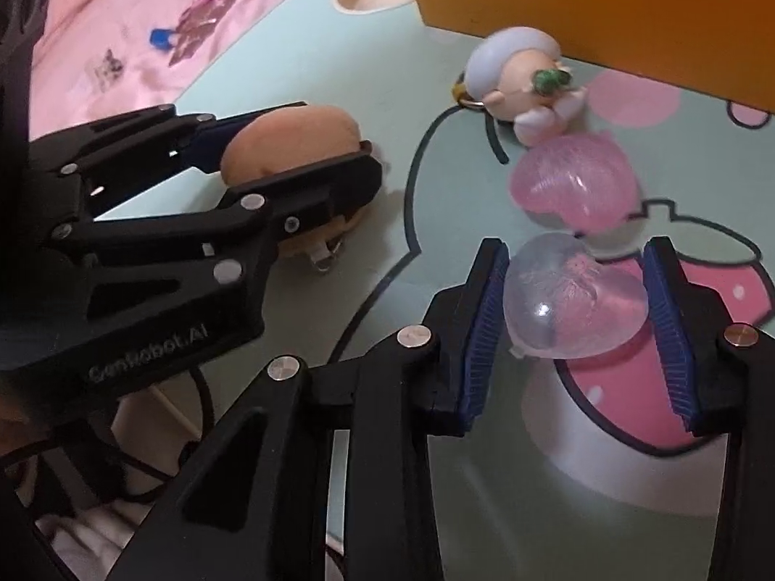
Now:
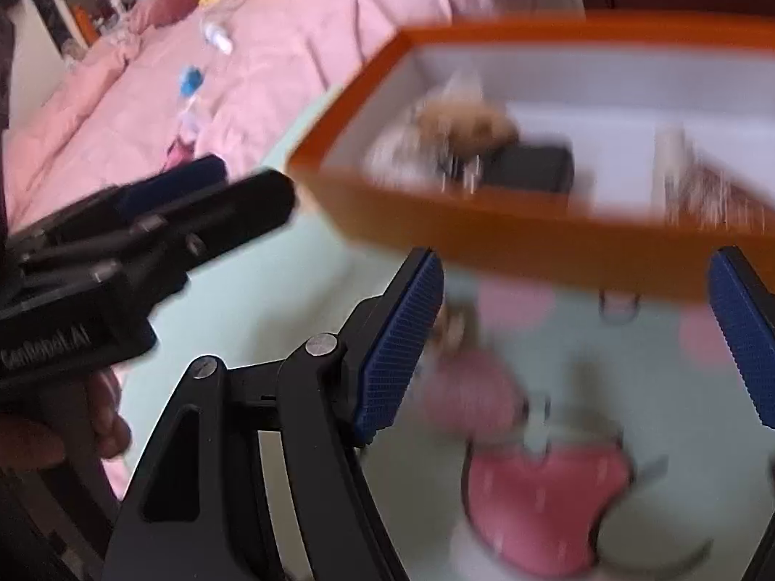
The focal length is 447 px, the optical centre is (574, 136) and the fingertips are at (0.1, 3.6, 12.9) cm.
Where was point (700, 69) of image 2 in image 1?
out of view
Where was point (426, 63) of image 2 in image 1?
out of view
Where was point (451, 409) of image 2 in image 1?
[555, 192]
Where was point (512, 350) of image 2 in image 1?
[628, 145]
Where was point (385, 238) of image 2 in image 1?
[479, 29]
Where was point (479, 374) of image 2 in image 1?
[590, 160]
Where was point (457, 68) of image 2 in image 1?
out of view
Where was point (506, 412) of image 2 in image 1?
[621, 206]
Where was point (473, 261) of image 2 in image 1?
[584, 55]
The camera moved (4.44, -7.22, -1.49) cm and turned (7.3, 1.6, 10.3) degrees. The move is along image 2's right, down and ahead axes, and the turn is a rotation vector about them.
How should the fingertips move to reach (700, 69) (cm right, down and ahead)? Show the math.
Same point in image 1: out of view, so can't triangulate
Depth ≈ 24.1 cm
Right of the camera ≈ 7.0 cm
Down from the camera ≈ -3.8 cm
Offset = (right, down, depth) − fingertips = (7.0, -3.8, 24.1) − (0.1, 3.6, 12.9) = (6.9, -7.4, 11.2) cm
Would the fingertips close on that exact spot? no
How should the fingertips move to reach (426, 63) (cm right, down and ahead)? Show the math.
Same point in image 1: out of view, so can't triangulate
Depth ≈ 28.8 cm
Right of the camera ≈ -10.0 cm
Down from the camera ≈ -5.0 cm
Offset = (right, down, depth) − fingertips = (-10.0, -5.0, 28.8) − (0.1, 3.6, 12.9) = (-10.1, -8.6, 15.9) cm
Would the fingertips close on that exact spot? no
